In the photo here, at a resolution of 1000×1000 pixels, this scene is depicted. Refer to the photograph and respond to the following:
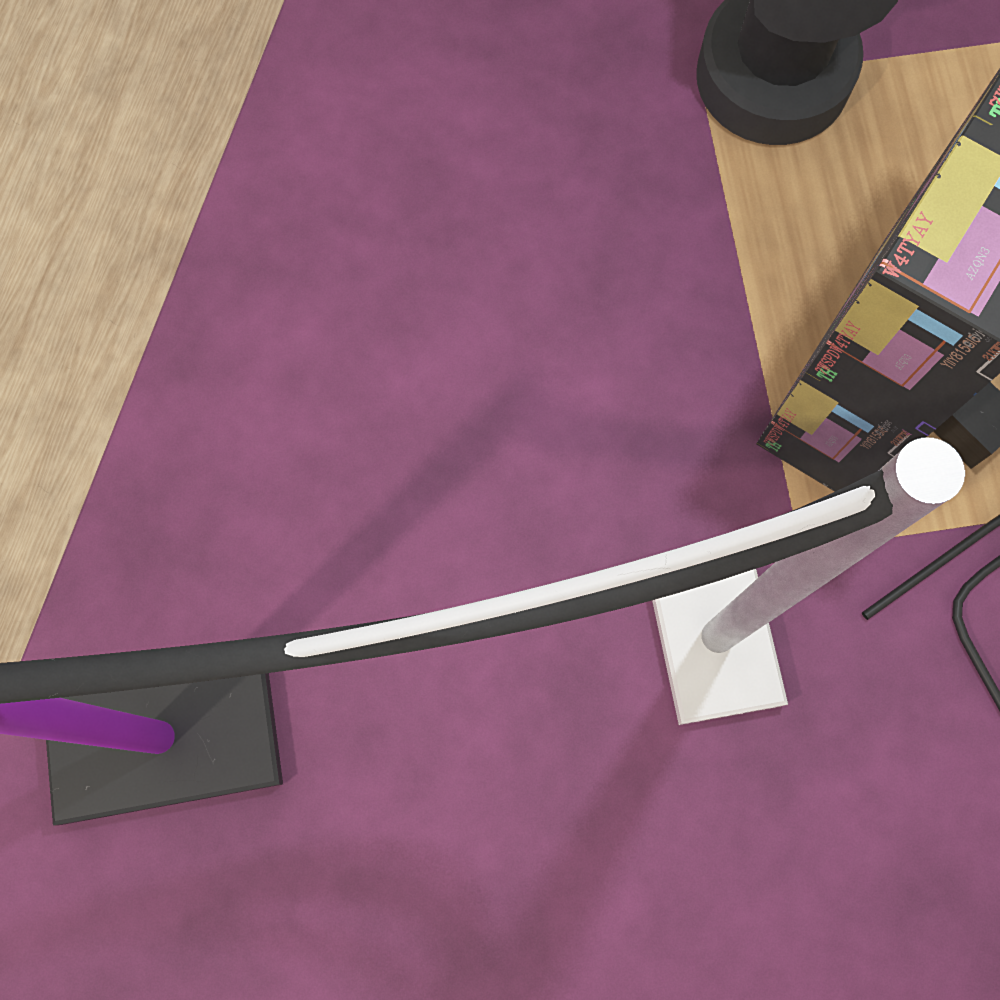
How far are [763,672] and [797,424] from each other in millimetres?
131

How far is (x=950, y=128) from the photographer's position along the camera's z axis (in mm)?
716

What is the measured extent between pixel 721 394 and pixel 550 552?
135 millimetres

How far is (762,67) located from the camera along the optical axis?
676 millimetres

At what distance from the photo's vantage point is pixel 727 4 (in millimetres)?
698

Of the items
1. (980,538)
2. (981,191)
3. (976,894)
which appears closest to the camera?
(981,191)

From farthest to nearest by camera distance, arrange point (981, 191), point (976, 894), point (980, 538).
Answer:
point (980, 538), point (976, 894), point (981, 191)

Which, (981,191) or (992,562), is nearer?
(981,191)

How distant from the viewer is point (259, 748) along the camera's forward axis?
614 mm

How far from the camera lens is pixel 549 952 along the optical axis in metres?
0.602

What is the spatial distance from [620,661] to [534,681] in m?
0.048

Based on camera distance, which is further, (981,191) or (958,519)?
(958,519)

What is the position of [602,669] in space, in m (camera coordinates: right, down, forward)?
(0.055, 0.092, 0.637)

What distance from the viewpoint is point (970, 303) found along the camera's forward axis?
444mm

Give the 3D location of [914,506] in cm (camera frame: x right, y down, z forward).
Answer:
(11.1, 0.2, 31.4)

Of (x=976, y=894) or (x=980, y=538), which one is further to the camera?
(x=980, y=538)

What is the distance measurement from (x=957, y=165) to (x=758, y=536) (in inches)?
7.97

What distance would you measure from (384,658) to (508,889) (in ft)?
0.449

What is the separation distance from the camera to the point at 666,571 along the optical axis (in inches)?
14.73

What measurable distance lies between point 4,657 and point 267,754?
38.86 inches

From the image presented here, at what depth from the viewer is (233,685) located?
62.2cm

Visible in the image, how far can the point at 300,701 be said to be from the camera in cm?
63.4

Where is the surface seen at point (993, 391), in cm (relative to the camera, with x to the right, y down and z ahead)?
(26.9, -5.9, 64.3)
